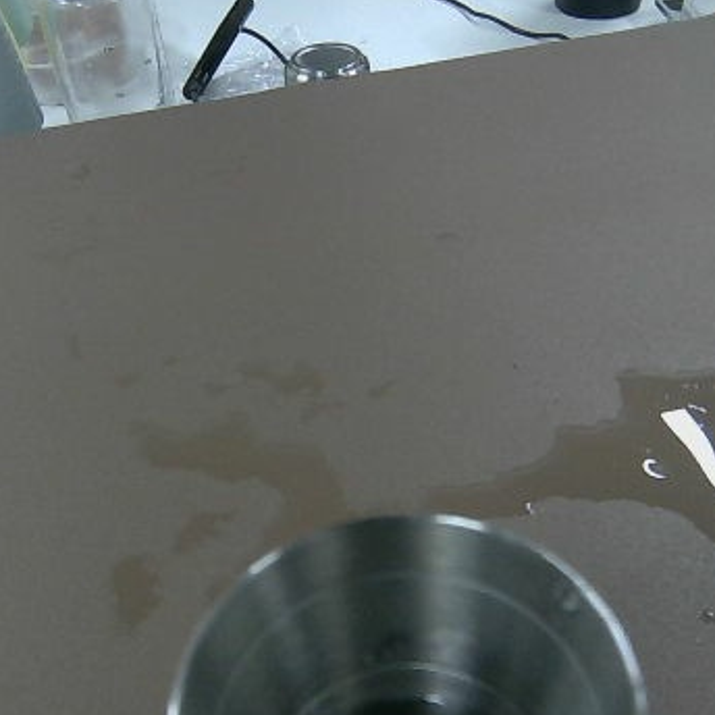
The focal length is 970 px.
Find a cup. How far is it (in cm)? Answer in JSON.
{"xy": [410, 705], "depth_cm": 13.0}
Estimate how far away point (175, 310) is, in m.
0.346
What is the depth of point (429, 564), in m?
0.117
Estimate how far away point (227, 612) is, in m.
0.108
